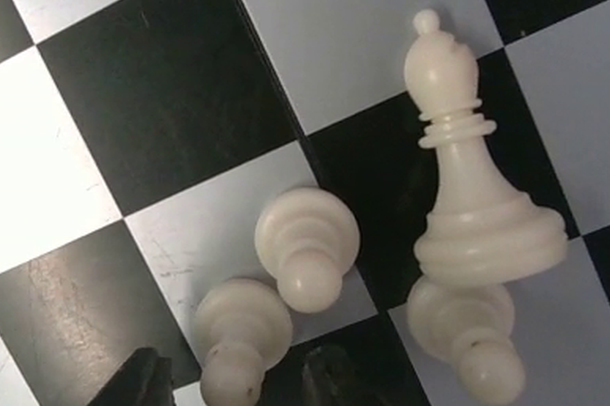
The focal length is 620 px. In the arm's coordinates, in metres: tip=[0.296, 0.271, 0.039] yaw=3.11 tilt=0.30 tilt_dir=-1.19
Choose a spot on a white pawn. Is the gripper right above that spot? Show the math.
White pawn: at (461, 326)
Going straight down, the gripper lands at: (236, 378)
Offset right in the picture ≈ 0.032 m
Offset up in the picture ≈ 0.012 m
Picture right, in the arm's axes = (cos(yaw), sin(yaw)) = (cos(3.11), sin(3.11)) = (-1.000, 0.032)
Picture up, in the arm's axes = (-sin(yaw), cos(yaw)) = (-0.032, -1.000)
Move = offset right × picture right + offset up × picture up = 0.032 × (-1.000, 0.032) + 0.012 × (-0.032, -1.000) = (-0.032, -0.011) m
Goal = tip + move = (0.296, 0.271) + (-0.032, -0.011) = (0.264, 0.260) m
Distance to move = √((-0.032)² + (-0.011)²) = 0.034 m
Lined up (within 0.02 m)? 0.034 ≥ 0.02, so no
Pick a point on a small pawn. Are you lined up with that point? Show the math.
Small pawn: at (240, 318)
Going straight down, the gripper lands at: (236, 378)
Offset right in the picture ≈ 0.001 m
Offset up in the picture ≈ 0.010 m
Picture right, in the arm's axes = (cos(yaw), sin(yaw)) = (cos(3.11), sin(3.11)) = (-1.000, 0.032)
Picture up, in the arm's axes = (-sin(yaw), cos(yaw)) = (-0.032, -1.000)
Move = offset right × picture right + offset up × picture up = 0.001 × (-1.000, 0.032) + 0.010 × (-0.032, -1.000) = (-0.001, -0.010) m
Goal = tip + move = (0.296, 0.271) + (-0.001, -0.010) = (0.295, 0.261) m
Distance to move = √((-0.001)² + (-0.010)²) = 0.010 m
Lined up (within 0.02 m)? 0.010 < 0.02, so yes
